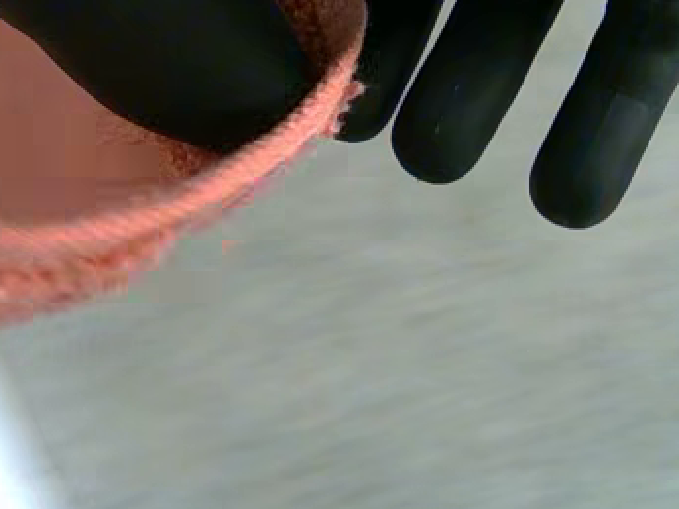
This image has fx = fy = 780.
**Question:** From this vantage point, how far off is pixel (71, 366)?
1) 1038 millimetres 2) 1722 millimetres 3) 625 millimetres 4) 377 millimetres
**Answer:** 3) 625 millimetres

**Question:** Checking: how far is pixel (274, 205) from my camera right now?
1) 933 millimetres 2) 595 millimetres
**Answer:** 2) 595 millimetres

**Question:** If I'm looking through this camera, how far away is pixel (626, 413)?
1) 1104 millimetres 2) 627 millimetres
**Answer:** 2) 627 millimetres

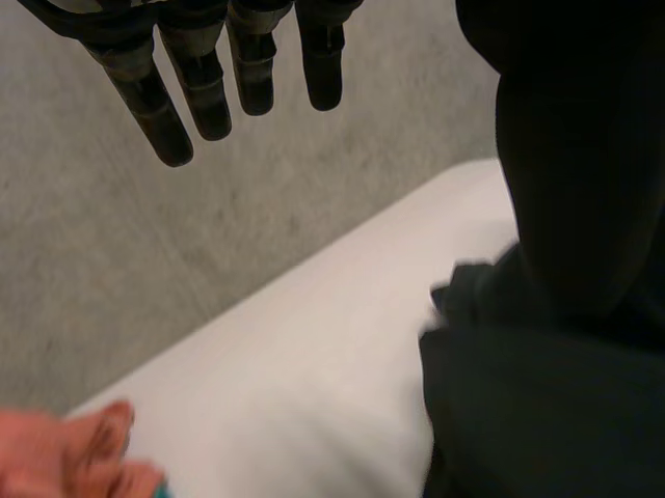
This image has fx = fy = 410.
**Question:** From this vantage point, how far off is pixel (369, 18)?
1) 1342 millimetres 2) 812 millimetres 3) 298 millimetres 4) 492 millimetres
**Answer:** 2) 812 millimetres

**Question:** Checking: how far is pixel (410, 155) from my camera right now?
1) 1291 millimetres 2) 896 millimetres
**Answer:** 2) 896 millimetres

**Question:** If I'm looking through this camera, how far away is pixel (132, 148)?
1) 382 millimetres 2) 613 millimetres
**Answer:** 2) 613 millimetres

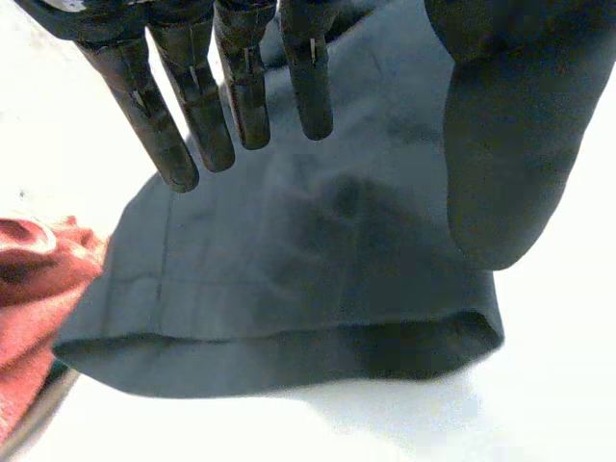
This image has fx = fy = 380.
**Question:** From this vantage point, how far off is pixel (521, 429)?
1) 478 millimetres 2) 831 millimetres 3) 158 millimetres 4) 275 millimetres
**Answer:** 3) 158 millimetres

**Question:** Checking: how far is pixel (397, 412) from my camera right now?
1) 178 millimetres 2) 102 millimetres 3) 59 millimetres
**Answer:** 1) 178 millimetres

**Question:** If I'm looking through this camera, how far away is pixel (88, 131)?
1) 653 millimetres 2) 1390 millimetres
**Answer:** 1) 653 millimetres

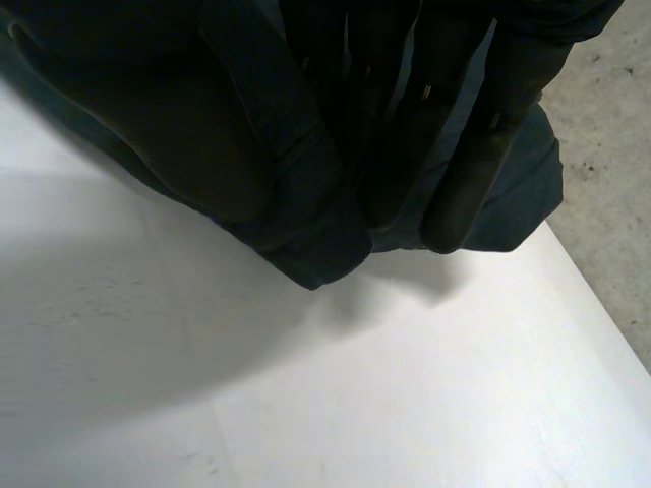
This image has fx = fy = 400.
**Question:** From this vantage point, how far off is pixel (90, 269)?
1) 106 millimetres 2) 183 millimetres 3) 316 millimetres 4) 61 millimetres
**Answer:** 1) 106 millimetres

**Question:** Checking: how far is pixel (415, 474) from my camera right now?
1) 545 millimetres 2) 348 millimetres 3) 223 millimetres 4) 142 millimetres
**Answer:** 4) 142 millimetres

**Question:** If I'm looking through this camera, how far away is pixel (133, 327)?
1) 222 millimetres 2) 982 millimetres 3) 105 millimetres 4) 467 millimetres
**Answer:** 3) 105 millimetres

